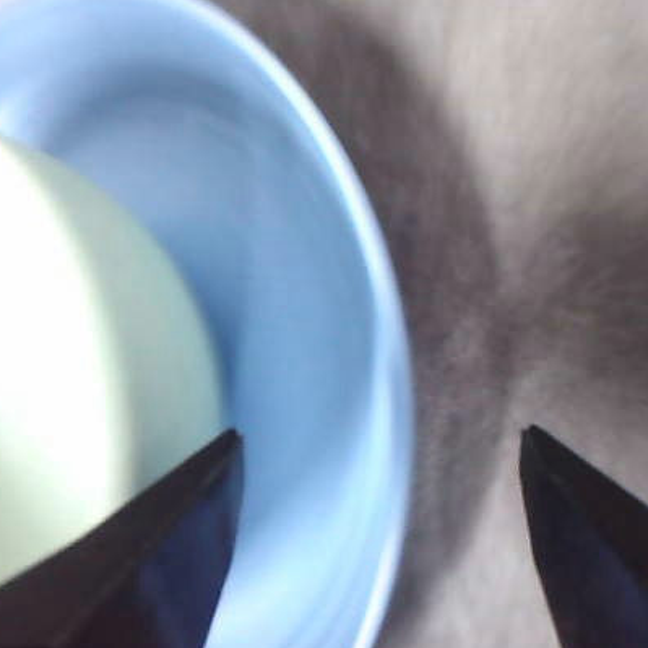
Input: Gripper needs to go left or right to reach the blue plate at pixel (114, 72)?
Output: It's left for the blue plate at pixel (114, 72).
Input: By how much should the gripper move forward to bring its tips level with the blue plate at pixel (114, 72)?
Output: 0.089 m ahead.
